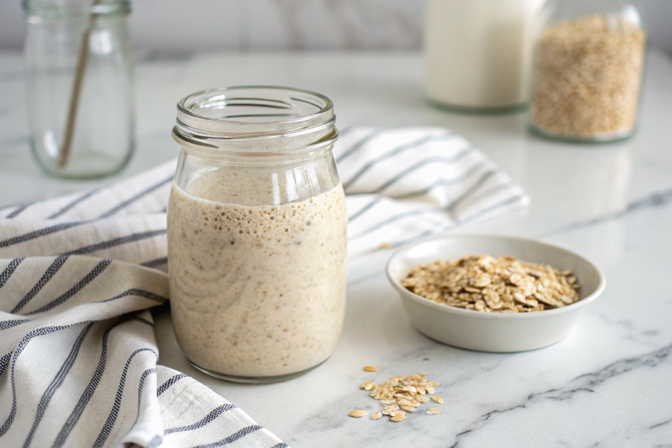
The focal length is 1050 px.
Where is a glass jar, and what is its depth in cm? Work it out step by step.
Position in the image: (256, 233)
Endpoints: (254, 87), (258, 381)
Apparent size = sqrt((258 - 254)**2 + (381 - 87)**2) = 294 px
Actual size ~ 13.1 cm
Depth = focal length * actual size / apparent size = 1050 * 13.1 / 294 = 46.8 cm
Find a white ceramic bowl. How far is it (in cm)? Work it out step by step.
Position in the image: (487, 322)
Endpoints: (392, 285), (594, 299)
Apparent size = sqrt((594 - 392)**2 + (299 - 285)**2) = 202 px
Actual size ~ 9.8 cm
Depth = focal length * actual size / apparent size = 1050 * 9.8 / 202 = 50.9 cm
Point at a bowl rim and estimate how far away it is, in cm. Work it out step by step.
Position in the image: (481, 313)
Endpoints: (385, 273), (602, 289)
Apparent size = sqrt((602 - 385)**2 + (289 - 273)**2) = 218 px
Actual size ~ 10.3 cm
Depth = focal length * actual size / apparent size = 1050 * 10.3 / 218 = 49.6 cm
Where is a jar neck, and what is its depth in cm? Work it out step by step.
Position in the image: (255, 122)
Endpoints: (175, 125), (335, 121)
Apparent size = sqrt((335 - 175)**2 + (125 - 121)**2) = 160 px
Actual size ~ 7.1 cm
Depth = focal length * actual size / apparent size = 1050 * 7.1 / 160 = 46.6 cm
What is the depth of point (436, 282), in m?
0.530
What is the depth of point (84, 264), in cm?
52.1
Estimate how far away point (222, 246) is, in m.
0.459
